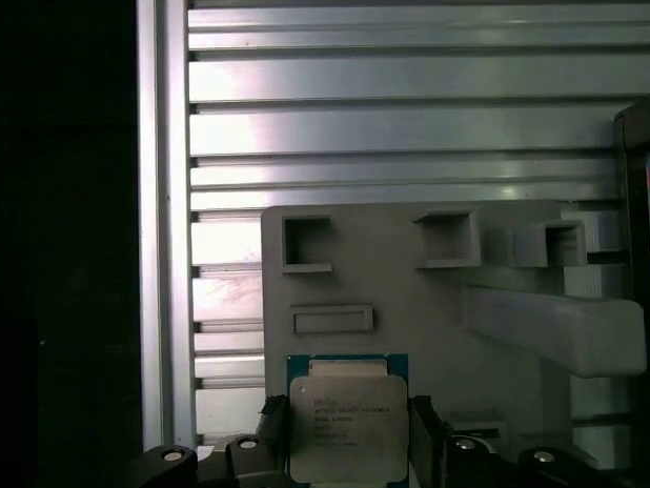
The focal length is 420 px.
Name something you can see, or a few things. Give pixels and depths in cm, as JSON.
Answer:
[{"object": "cpu", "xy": [347, 426], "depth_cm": 14.8}, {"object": "slatted table", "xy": [408, 126], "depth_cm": 30.8}, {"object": "grey fixture", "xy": [408, 295], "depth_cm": 29.5}]

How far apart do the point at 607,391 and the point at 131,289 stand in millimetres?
1064

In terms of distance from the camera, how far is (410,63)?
310mm

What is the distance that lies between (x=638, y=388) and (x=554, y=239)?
128mm

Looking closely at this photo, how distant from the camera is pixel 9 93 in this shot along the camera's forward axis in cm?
109.9

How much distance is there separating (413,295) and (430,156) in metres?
0.103

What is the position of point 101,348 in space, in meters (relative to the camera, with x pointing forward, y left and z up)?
(1.083, 0.589, -0.276)

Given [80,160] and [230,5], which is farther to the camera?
[80,160]

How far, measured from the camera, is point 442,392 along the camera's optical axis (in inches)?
11.55

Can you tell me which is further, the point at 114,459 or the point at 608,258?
the point at 114,459

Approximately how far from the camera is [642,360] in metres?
0.158

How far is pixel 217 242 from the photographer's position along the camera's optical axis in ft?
0.983

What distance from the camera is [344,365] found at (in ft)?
0.515

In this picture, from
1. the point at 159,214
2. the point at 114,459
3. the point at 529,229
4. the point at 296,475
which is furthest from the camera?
the point at 114,459

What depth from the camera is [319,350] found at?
29.1 cm

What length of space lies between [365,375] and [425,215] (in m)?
0.144

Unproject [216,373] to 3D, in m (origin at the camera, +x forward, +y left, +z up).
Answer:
(0.295, 0.078, -0.093)

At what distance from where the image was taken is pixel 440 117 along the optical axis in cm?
30.9
